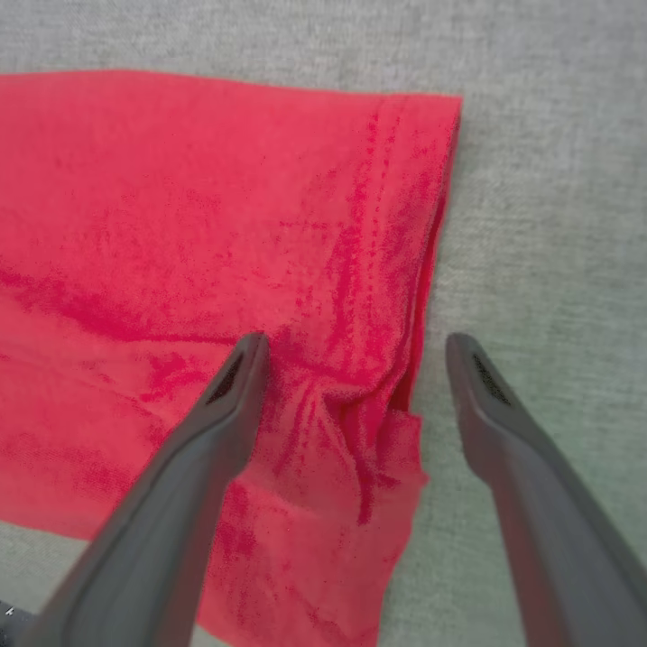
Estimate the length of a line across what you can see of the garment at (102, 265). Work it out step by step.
Real span: about 14.3 cm
Endpoints: (81, 537), (117, 73)
Span in pixels = sqrt((117 - 81)^2 + (537 - 73)^2) = 465 px
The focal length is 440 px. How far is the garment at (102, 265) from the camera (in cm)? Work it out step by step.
Depth = focal length * real span / span in pixels = 440 * 14.3 / 465 = 13.5 cm
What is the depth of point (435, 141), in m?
0.104
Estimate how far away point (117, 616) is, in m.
0.052
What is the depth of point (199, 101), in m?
0.119
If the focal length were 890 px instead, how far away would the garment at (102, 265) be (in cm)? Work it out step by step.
Depth = focal length * real span / span in pixels = 890 * 14.3 / 465 = 27.4 cm
